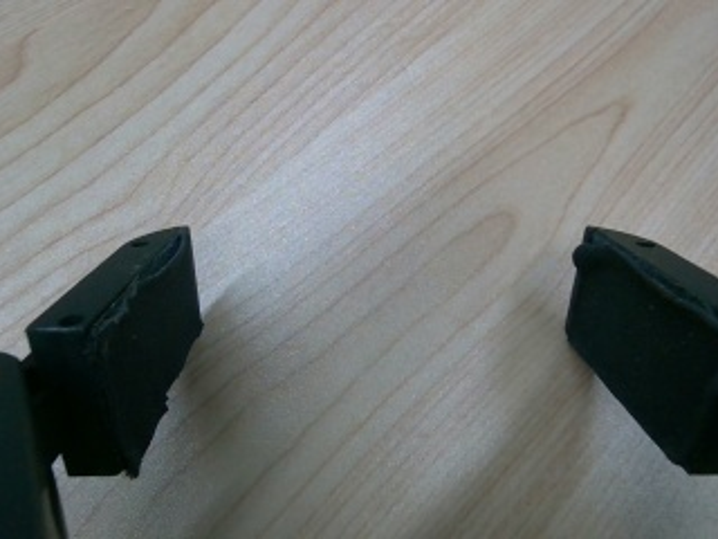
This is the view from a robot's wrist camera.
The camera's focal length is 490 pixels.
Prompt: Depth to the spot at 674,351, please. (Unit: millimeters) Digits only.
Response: 67

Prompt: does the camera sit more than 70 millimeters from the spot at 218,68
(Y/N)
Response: Y

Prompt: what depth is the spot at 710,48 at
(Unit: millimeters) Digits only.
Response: 138

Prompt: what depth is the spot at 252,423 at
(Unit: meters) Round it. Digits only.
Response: 0.09

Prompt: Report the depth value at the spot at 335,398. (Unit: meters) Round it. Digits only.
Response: 0.10

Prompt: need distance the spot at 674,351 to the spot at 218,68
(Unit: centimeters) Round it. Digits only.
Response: 12

